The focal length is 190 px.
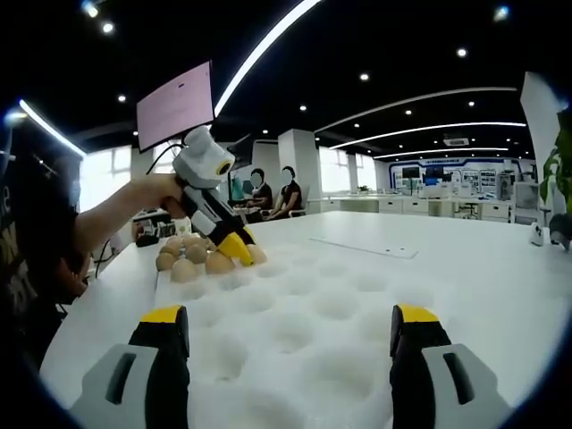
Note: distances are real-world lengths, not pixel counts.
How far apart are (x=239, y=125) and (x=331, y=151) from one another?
3111 millimetres

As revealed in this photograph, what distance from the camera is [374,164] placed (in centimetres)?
608.3

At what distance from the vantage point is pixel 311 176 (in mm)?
4678

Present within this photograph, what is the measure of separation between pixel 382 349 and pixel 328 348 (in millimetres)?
34

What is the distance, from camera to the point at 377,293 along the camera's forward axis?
0.154 metres

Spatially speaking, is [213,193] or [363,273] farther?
[213,193]

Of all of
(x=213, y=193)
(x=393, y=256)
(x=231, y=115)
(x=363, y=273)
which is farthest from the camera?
(x=231, y=115)

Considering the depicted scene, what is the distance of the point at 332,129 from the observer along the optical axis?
15.505 ft

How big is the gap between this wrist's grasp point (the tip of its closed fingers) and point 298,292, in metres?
0.053

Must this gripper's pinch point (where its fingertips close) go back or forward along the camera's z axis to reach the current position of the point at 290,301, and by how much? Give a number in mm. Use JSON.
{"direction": "forward", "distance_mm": 35}

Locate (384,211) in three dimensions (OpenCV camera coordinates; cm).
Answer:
(143.1, -14.8, 256.9)

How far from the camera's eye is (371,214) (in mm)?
981

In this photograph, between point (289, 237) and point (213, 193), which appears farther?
point (289, 237)

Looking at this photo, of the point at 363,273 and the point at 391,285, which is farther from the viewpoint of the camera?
the point at 363,273

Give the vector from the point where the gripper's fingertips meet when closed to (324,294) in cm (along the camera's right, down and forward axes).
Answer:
(2.3, 1.4, 4.1)

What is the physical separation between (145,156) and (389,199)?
18.209 feet

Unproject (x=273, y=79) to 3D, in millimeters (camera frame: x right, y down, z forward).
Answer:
(-252, -2386, 2532)

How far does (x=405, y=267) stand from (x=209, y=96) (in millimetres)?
978

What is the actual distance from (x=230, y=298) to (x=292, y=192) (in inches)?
93.15

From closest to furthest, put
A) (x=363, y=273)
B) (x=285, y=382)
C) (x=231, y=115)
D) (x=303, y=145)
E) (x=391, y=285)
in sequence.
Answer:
1. (x=285, y=382)
2. (x=391, y=285)
3. (x=363, y=273)
4. (x=231, y=115)
5. (x=303, y=145)

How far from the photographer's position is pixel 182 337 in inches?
2.63

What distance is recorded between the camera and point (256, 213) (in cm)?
250.8

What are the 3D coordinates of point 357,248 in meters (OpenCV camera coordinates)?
(0.153, 0.059, 0.399)

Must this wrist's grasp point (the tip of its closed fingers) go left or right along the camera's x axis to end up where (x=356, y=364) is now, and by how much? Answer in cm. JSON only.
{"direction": "right", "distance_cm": 2.6}

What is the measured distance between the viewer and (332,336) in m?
0.108

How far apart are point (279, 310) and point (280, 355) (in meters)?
0.054

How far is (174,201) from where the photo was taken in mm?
238
